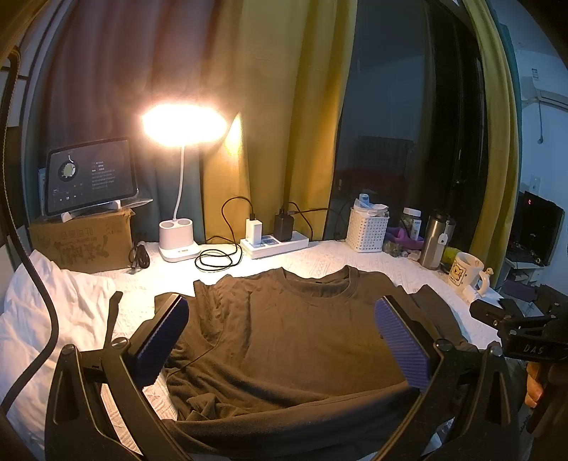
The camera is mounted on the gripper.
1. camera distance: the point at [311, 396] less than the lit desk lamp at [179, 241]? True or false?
true
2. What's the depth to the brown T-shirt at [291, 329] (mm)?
332
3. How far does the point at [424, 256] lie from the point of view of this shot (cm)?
54
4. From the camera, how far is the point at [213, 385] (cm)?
21
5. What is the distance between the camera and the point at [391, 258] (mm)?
597
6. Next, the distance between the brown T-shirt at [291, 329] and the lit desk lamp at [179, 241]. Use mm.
355
